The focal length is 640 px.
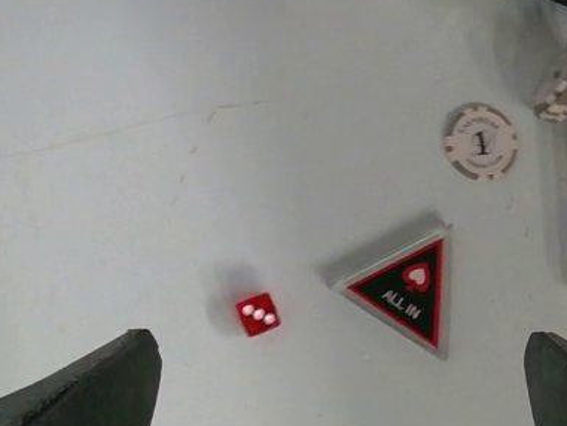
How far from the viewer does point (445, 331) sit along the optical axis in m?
0.319

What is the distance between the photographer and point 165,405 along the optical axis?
306mm

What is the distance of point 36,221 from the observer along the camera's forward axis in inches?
12.35

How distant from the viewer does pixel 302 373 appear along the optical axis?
31.4cm

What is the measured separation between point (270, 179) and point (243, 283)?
0.177ft

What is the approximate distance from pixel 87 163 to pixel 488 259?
209 millimetres

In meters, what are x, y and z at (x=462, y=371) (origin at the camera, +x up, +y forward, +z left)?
(-0.083, 0.322, -0.093)

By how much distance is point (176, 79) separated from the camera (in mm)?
330

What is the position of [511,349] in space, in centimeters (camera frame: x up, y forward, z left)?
(-7.2, 32.6, -12.1)

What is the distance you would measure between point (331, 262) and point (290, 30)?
0.121 metres

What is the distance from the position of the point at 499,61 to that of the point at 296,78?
11.2 cm

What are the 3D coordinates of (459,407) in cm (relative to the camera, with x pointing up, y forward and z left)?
(-10.1, 31.9, -9.1)

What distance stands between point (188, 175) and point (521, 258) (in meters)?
0.180

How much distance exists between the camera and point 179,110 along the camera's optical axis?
328 mm

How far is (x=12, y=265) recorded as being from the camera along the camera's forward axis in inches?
12.19

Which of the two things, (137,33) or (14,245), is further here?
(137,33)

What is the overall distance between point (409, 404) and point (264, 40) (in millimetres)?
200

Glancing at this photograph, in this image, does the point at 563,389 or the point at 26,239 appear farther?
the point at 26,239

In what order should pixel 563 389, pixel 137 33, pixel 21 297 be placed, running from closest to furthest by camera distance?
1. pixel 563 389
2. pixel 21 297
3. pixel 137 33

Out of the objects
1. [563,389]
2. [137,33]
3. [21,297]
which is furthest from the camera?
[137,33]

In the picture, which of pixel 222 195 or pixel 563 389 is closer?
pixel 563 389

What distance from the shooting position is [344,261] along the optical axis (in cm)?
32.4

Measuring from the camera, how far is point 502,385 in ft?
1.058
